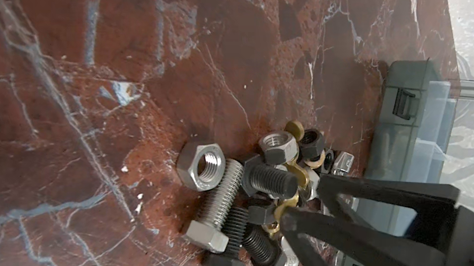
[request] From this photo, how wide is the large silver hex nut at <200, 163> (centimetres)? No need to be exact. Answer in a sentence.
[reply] The large silver hex nut at <200, 163> has a width of 3 cm.
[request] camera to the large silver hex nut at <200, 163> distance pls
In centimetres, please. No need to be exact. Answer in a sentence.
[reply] From the look of it, the large silver hex nut at <200, 163> is 19 cm from the camera.
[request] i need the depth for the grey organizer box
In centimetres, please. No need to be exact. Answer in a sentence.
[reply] The grey organizer box sits 36 cm from the camera.
